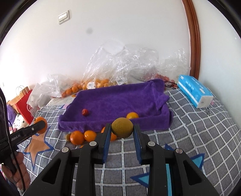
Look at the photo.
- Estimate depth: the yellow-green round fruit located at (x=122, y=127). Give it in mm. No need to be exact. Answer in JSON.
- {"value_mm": 109}
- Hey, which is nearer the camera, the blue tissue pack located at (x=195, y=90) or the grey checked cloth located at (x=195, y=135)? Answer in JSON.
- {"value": "grey checked cloth"}
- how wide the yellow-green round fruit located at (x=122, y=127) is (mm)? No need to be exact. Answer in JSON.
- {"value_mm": 27}
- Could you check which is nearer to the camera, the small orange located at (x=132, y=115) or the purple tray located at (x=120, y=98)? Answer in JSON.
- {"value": "small orange"}
